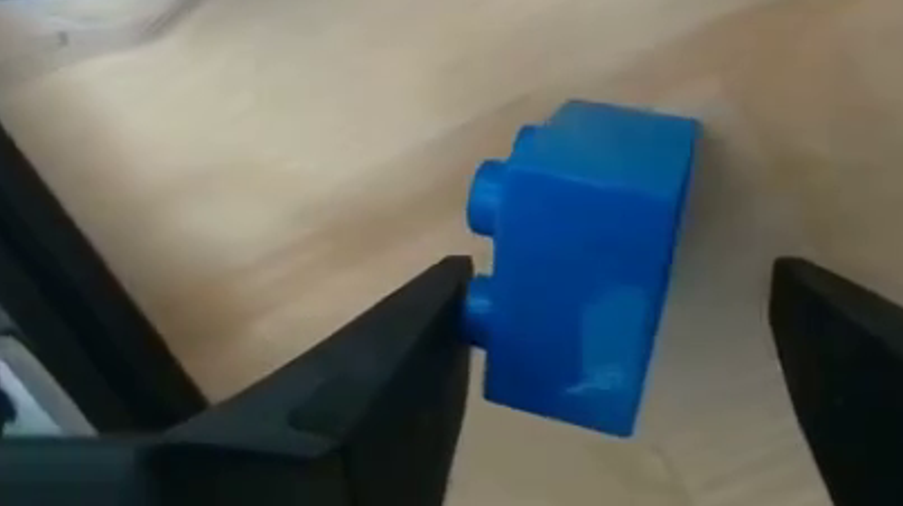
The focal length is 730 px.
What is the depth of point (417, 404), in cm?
7.9
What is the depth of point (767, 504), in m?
0.120
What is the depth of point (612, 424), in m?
0.085
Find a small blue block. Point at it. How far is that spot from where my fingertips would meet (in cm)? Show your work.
Where the fingertips would meet: pixel (620, 299), depth: about 11.0 cm
Small blue block: pixel (592, 289), depth: about 8.1 cm
Ahead = object depth - fingertip depth = 8.1 - 11.0 = -2.9 cm
Right of the fingertips: about -0.6 cm
Down from the fingertips: about -0.6 cm
Total distance = sqrt(ahead^2 + right^2 + down^2) = sqrt((-2.9)^2 + (-0.6)^2 + (-0.6)^2) = 3.0 cm
